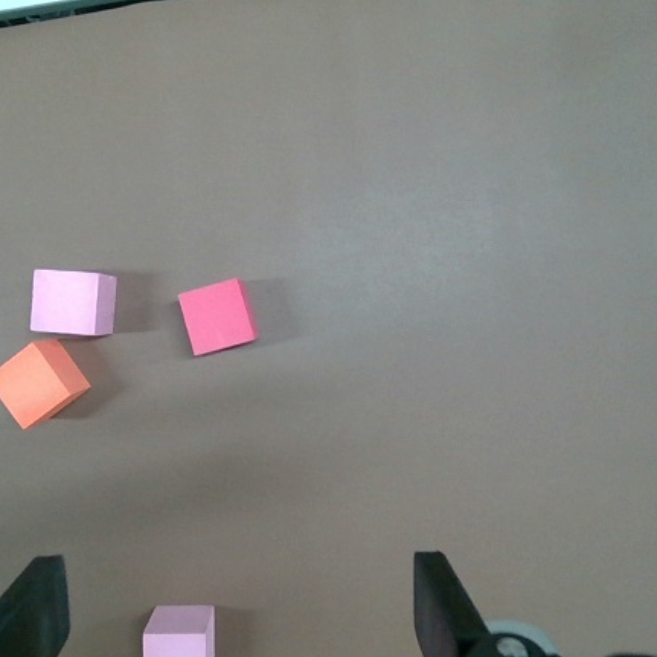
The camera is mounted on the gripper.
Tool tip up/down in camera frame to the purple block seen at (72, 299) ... Up
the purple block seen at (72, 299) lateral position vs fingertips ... Left by 18.2 cm
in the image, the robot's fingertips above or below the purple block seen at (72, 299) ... Below
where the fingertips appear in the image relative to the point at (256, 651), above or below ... Above
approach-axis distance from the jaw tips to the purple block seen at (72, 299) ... 40.1 cm
